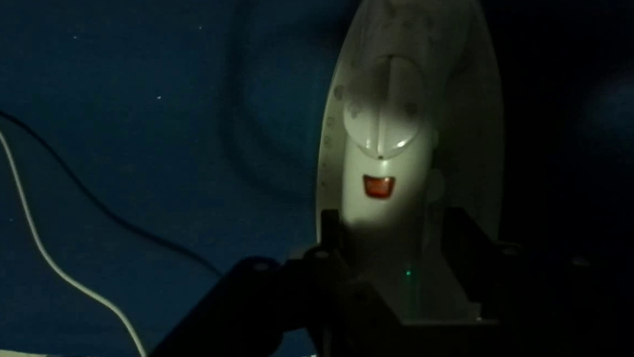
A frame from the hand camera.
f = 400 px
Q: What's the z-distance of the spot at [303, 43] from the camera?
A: 26.3 centimetres.
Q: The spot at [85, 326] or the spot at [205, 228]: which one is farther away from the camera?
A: The spot at [85, 326].
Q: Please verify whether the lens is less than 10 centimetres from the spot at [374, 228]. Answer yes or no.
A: No.
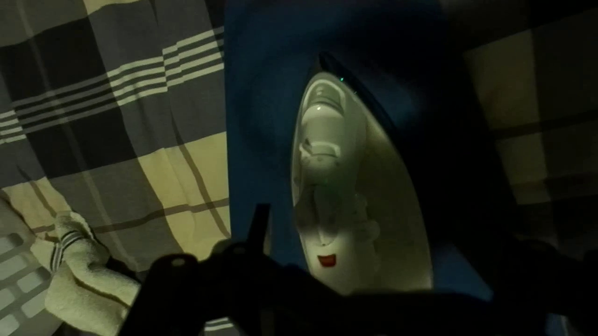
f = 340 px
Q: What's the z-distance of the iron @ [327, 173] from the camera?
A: 20.5 centimetres.
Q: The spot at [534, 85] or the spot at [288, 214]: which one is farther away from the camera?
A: The spot at [288, 214].
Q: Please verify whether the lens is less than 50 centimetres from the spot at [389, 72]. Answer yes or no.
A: Yes.
